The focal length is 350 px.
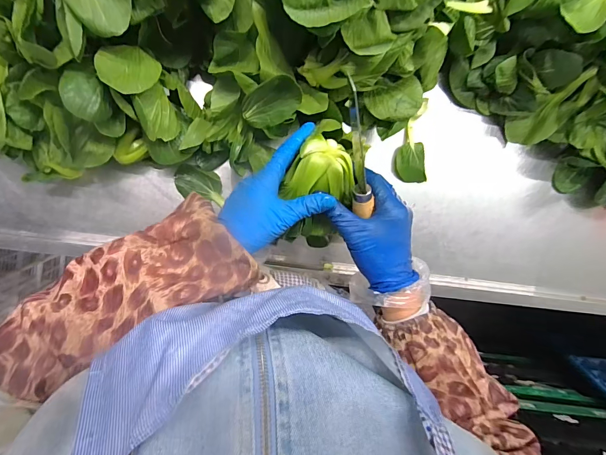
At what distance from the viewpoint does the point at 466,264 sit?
21.13 inches

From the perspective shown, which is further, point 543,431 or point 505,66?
point 543,431

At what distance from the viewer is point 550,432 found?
958 millimetres

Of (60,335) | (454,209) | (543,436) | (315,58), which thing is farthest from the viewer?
(543,436)

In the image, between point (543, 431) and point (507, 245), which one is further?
point (543, 431)

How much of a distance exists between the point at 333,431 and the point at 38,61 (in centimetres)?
41.5

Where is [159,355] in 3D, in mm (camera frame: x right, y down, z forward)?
(-86, 77, 199)

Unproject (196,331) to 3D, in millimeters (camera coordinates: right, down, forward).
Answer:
(-68, 66, 213)

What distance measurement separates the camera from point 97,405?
0.184m

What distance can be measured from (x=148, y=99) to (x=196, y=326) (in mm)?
272

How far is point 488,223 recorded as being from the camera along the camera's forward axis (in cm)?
53.9

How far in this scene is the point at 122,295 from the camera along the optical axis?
10.78 inches

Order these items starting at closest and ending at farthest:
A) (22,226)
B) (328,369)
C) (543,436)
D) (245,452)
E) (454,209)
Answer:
(245,452)
(328,369)
(22,226)
(454,209)
(543,436)

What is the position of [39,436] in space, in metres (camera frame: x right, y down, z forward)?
(-0.142, 0.112, 0.173)

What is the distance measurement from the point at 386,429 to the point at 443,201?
37.8 cm

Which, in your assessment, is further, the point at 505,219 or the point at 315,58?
the point at 505,219

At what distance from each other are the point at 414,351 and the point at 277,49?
0.341 m

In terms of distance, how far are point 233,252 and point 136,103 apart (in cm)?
19.8

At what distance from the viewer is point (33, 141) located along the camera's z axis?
37.1 cm

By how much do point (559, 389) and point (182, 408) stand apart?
54.96 inches

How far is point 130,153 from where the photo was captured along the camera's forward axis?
0.408 meters

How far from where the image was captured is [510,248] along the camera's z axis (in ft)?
1.803

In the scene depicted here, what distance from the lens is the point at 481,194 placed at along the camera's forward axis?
1.744 ft
